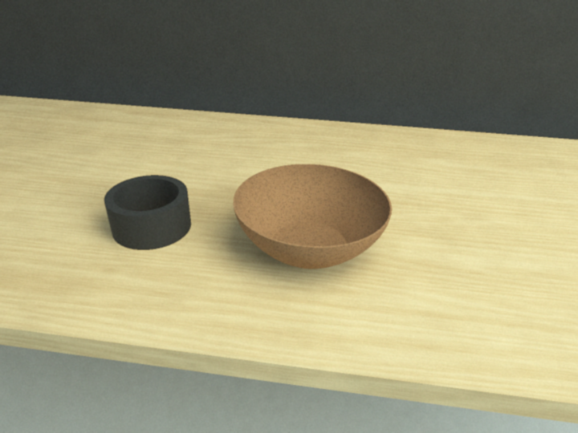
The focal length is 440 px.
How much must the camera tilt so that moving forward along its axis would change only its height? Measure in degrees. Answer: 56
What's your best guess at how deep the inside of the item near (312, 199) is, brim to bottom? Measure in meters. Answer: 0.062
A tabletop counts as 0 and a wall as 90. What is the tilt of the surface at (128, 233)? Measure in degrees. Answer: 90
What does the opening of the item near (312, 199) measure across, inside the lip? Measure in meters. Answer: 0.173
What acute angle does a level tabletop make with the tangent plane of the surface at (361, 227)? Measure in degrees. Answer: 48
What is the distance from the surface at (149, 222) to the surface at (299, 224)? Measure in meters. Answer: 0.183
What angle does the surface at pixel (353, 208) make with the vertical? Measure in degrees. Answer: 39
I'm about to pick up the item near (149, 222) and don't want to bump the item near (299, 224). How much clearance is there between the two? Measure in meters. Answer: 0.064
